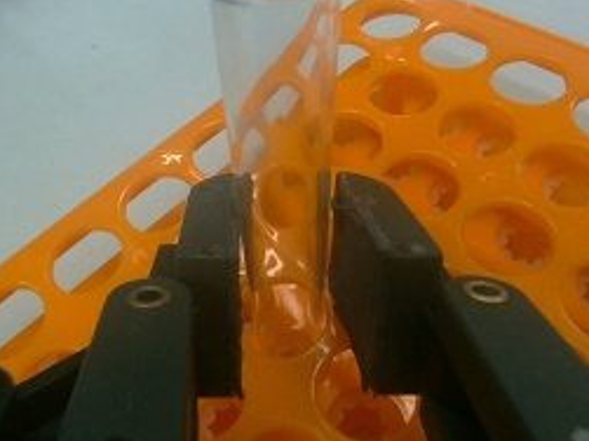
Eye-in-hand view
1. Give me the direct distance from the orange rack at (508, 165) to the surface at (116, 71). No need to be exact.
0.18 m
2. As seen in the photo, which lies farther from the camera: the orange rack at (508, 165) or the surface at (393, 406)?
the orange rack at (508, 165)
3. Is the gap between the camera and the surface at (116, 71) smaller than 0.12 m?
no
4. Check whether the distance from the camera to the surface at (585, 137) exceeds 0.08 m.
yes
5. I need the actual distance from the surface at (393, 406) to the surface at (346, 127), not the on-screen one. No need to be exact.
0.07 m
